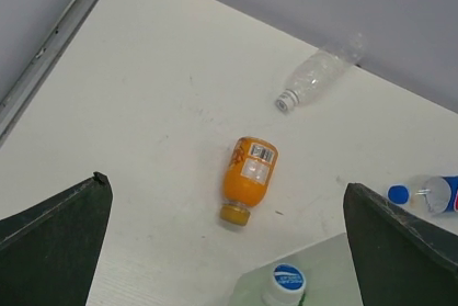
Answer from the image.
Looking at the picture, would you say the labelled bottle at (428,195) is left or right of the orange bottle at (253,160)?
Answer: right
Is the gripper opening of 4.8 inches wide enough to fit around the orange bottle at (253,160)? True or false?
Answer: true
